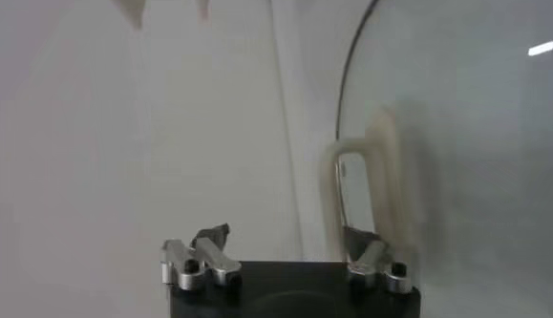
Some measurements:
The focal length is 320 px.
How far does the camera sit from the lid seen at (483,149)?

Looks like 15.8 centimetres.

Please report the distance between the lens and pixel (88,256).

Estimated at 52.8 centimetres.

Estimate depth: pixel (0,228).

Roughly 50.9 centimetres from the viewpoint.

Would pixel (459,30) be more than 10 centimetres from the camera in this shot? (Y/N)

Y.

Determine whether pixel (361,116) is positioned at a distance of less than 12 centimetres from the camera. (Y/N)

N.

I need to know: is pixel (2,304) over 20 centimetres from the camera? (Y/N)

Y.

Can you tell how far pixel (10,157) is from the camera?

Its depth is about 51.1 centimetres.

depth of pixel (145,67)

It's about 54.3 centimetres away.

